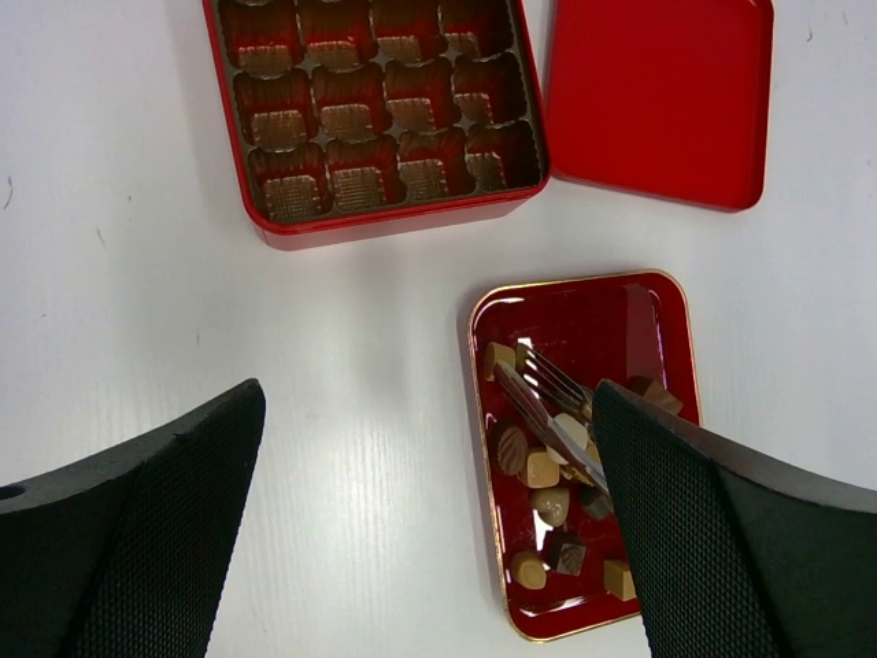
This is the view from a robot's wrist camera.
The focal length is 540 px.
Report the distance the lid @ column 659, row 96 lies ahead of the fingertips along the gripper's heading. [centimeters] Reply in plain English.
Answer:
The approach-axis offset between the TCP and the lid @ column 659, row 96 is 31.2 centimeters.
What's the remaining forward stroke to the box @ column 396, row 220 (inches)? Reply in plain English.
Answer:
Counting only the direction the gripper points, the box @ column 396, row 220 is ahead of the jaw tips by 6.5 inches.
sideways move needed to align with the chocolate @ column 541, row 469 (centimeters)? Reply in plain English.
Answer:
The left/right displacement of the chocolate @ column 541, row 469 relative to the tool tip is 7.3 centimeters right.
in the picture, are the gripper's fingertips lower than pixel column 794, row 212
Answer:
Yes.
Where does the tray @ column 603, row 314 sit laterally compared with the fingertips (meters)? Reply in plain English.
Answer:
The TCP must translate sideways to align with the tray @ column 603, row 314, by 0.123 meters right.
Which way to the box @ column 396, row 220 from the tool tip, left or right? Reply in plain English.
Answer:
With the gripper as reference, the box @ column 396, row 220 sits to the left.
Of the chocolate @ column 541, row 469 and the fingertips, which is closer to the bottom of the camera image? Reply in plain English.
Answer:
The chocolate @ column 541, row 469 is nearer the bottom of the camera image than the fingertips.
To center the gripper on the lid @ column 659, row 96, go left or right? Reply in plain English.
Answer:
With the gripper as reference, the lid @ column 659, row 96 sits to the right.
